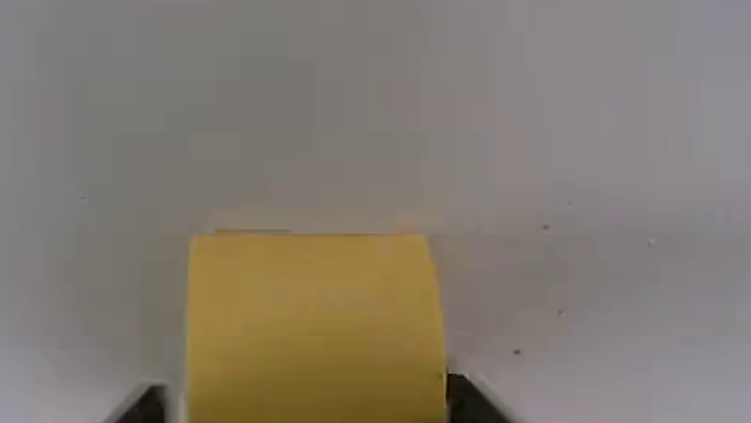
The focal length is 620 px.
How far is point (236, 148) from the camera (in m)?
0.080
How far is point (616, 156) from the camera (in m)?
0.084
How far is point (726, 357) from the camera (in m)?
0.112
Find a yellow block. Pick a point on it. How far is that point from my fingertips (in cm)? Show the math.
Where the fingertips would meet: pixel (307, 414), depth ≈ 9.5 cm
Yellow block: pixel (317, 326), depth ≈ 7.6 cm
Forward = object depth - fingertip depth = 7.6 - 9.5 = -1.9 cm
Right of the fingertips ≈ 0.1 cm
Down from the fingertips ≈ -1.8 cm
Distance = √(forward² + right² + down²) = √((-1.9)² + 0.1² + (-1.8)²) = 2.6 cm
